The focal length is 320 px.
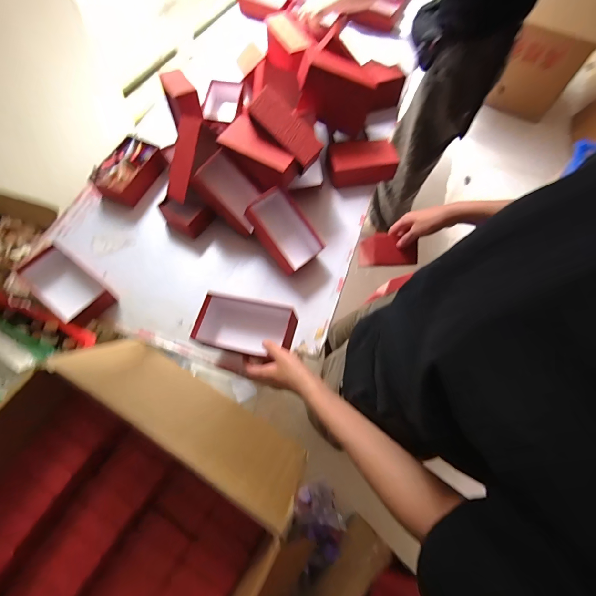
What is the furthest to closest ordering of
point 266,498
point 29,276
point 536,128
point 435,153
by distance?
1. point 536,128
2. point 435,153
3. point 266,498
4. point 29,276

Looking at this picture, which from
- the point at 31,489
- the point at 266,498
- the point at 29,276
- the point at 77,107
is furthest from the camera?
the point at 77,107

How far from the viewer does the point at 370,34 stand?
109.4 cm

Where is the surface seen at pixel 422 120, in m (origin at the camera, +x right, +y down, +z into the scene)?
(0.402, -0.575, 1.037)

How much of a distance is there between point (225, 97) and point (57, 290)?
2.174ft

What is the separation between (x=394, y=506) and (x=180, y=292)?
0.54 metres

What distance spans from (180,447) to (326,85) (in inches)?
36.16

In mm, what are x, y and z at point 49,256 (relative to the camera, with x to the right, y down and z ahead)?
(-493, -83, 636)

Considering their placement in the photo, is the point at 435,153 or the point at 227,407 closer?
the point at 227,407

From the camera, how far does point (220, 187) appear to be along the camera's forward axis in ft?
2.16

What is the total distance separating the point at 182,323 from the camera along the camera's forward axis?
0.64 meters

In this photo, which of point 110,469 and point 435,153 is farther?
point 435,153

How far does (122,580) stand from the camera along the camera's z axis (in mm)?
868

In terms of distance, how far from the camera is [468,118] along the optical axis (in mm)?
1020

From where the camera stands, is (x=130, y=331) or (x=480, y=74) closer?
(x=130, y=331)

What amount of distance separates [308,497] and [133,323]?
2.649 feet

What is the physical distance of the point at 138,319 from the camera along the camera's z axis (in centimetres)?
63.1

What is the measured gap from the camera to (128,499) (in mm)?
873

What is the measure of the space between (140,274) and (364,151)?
584mm

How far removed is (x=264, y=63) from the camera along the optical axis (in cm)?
71.7

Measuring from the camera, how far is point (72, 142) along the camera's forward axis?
66.64 inches

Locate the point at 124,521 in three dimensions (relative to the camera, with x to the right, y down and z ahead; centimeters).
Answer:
(-47.3, 60.8, 87.1)

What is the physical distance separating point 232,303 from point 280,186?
0.848ft
